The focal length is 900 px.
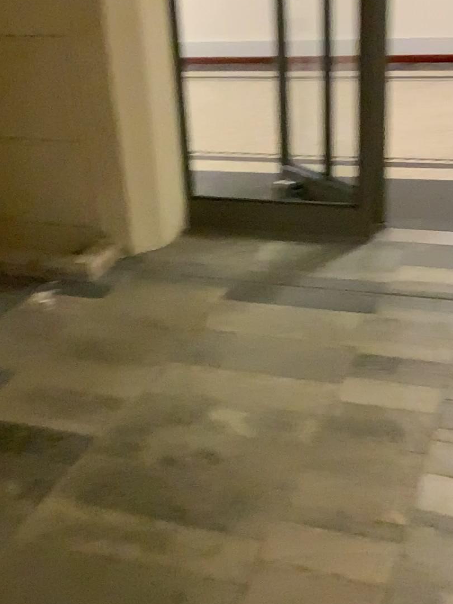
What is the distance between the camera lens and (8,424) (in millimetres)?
2679

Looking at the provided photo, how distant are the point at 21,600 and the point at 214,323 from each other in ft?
4.64

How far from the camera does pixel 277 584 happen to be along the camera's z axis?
6.56 feet

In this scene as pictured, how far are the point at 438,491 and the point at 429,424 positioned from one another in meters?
0.31

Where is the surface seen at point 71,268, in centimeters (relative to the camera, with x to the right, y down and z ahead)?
(-64, -14, 368)

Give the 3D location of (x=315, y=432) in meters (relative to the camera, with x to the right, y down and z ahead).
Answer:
(0.25, 0.37, 2.54)

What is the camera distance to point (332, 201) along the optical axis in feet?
13.2

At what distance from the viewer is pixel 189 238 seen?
156 inches

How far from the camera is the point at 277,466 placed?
241 centimetres

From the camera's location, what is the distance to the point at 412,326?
308 centimetres

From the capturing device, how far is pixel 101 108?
363cm

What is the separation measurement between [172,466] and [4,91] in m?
2.06

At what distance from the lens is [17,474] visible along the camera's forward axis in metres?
2.44

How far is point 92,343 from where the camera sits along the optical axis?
3129 mm

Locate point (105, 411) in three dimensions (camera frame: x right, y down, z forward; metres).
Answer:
(-0.37, 0.33, 2.71)
